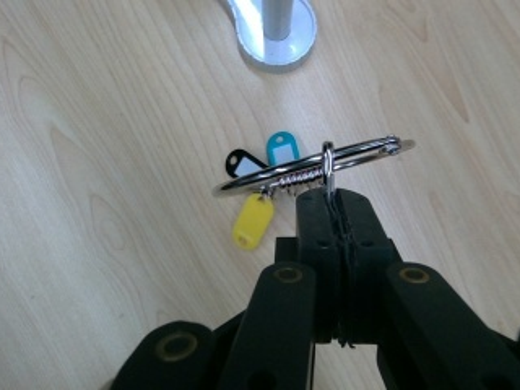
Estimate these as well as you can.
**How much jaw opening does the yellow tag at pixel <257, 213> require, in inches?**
Around 0.8 in.

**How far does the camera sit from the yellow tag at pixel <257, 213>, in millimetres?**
Around 252 mm.

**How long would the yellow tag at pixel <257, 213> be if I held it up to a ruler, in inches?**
Around 1.6 in.

